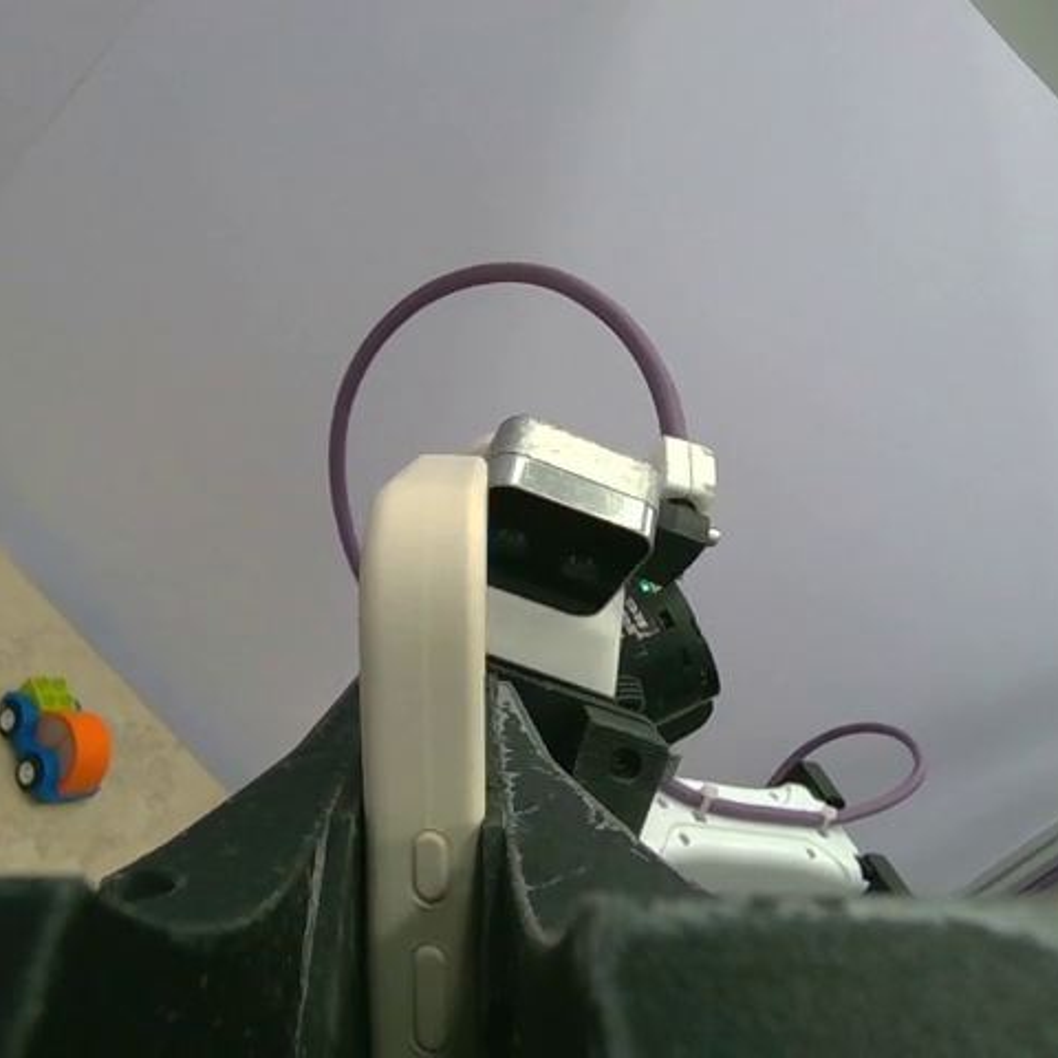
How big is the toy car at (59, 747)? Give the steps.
Actual span ≈ 10.2 cm
Edges: (33, 677), (78, 799)
Span in pixels = √((78 - 33)² + (799 - 677)²) = 130 px
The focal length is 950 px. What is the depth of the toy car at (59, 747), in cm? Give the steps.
Depth = focal length · actual span / span in pixels = 950 · 10.2 / 130 = 74.5 cm
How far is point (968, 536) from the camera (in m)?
0.77
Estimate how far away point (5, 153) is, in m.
0.82
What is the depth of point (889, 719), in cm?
79.6
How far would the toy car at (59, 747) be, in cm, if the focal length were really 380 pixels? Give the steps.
Depth = focal length · actual span / span in pixels = 380 · 10.2 / 130 = 29.8 cm
